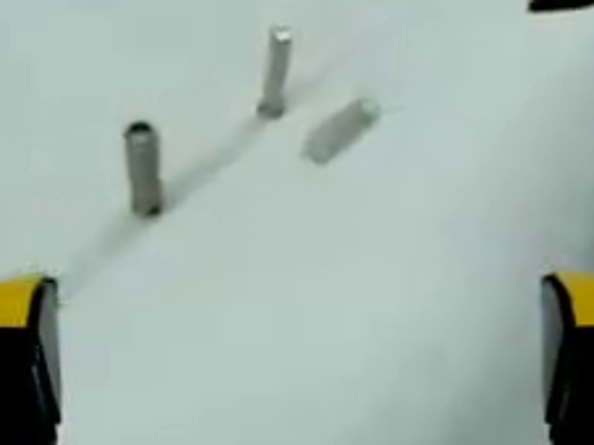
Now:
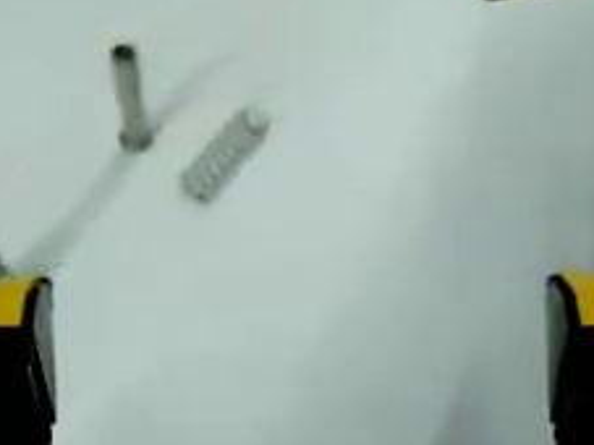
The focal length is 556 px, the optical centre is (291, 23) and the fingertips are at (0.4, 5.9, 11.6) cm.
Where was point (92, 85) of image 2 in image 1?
[236, 61]
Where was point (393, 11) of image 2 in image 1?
[492, 40]
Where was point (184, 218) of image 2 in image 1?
[303, 179]
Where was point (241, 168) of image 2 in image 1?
[353, 146]
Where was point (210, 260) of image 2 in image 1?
[322, 220]
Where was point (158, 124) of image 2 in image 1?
[290, 99]
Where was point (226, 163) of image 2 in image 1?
[341, 139]
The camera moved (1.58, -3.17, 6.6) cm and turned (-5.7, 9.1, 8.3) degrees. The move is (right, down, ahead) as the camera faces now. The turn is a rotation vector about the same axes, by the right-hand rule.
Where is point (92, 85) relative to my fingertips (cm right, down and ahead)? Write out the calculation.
Same point in image 1: (236, 61)
Lens distortion: small
Without the rotation = (236, 61) rotated by (5.7, -9.1, -8.3) degrees = (147, 20)
Disparity in y = 20 − 85 = -65 px
Pixels from centre = 20 − 23 = -3 px
Depth = (focal length × move down − pixels from centre × move ahead) ÷ disparity = (556 × (-3.17) − (-3) × 6.6) ÷ (-65) = (-1762.52 − (-19.8)) ÷ (-65) = -1742.72 ÷ (-65) = 26.8 cm
Right of the camera ≈ -10.1 cm
Down from the camera ≈ 3.1 cm
From the fingertips = (right, down, depth) − fingertips = (-10.1, 3.1, 26.8) − (0.4, 5.9, 11.6) = (-10.5, -2.8, 15.2) cm
Between the fingers? no
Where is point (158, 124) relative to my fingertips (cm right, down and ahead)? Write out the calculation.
Same point in image 1: (290, 99)
Lens distortion: small
Without the rotation = (290, 99) rotated by (5.7, -9.1, -8.3) degrees = (209, 50)
Disparity in y = 50 − 124 = -74 px
Pixels from centre = 50 − 23 = 27 px
Depth = (focal length × move down − pixels from centre × move ahead) ÷ disparity = (556 × (-3.17) − 27 × 6.6) ÷ (-74) = (-1762.52 − 178.2) ÷ (-74) = -1940.72 ÷ (-74) = 26.2 cm
Right of the camera ≈ -6.5 cm
Down from the camera ≈ 4.9 cm
From the fingertips = (right, down, depth) − fingertips = (-6.5, 4.9, 26.2) − (0.4, 5.9, 11.6) = (-6.9, -1.0, 14.6) cm
Between the fingers? no
